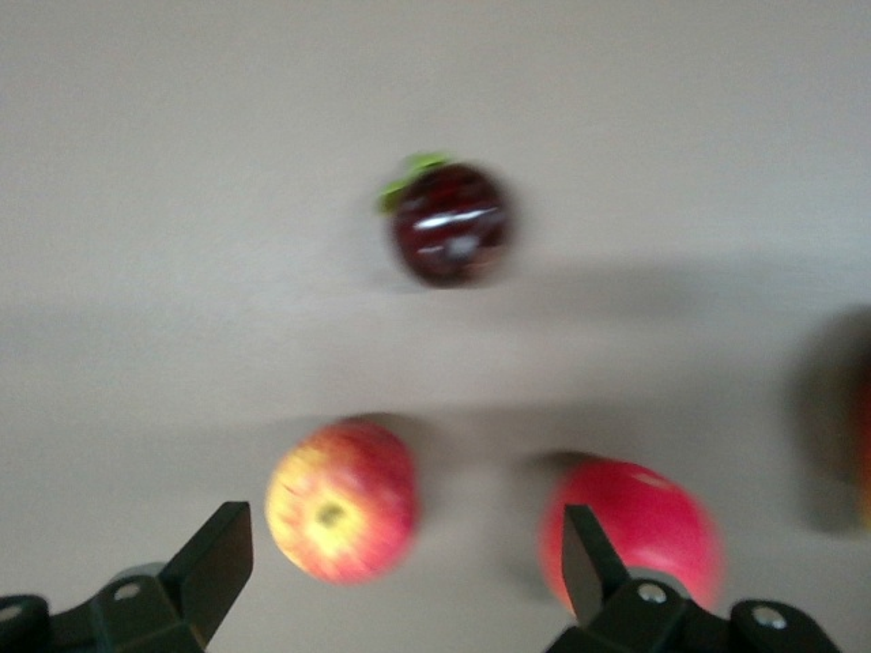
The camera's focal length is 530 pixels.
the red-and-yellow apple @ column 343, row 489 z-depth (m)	0.24
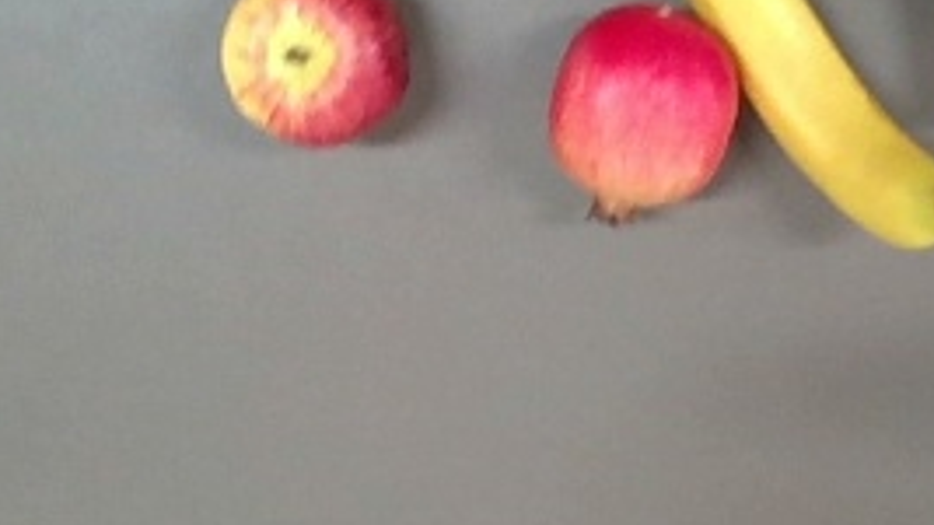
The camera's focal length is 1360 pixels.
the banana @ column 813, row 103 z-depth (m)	0.53
